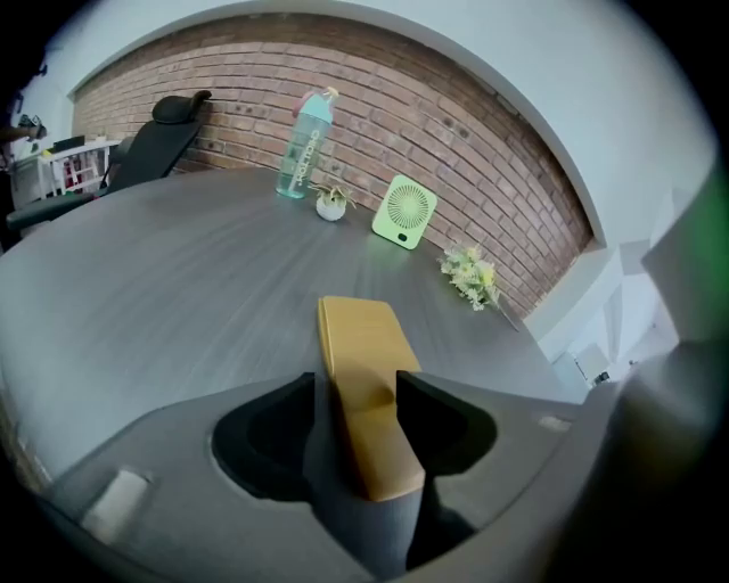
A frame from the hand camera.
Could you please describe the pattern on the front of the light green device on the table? It has a round grille made up of many small openings.
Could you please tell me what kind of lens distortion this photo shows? Strong fisheye distortion
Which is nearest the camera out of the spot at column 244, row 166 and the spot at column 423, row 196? The spot at column 423, row 196.
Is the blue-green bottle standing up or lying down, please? Standing upright
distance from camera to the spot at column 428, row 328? Around 216mm.
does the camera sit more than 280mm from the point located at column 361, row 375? No.
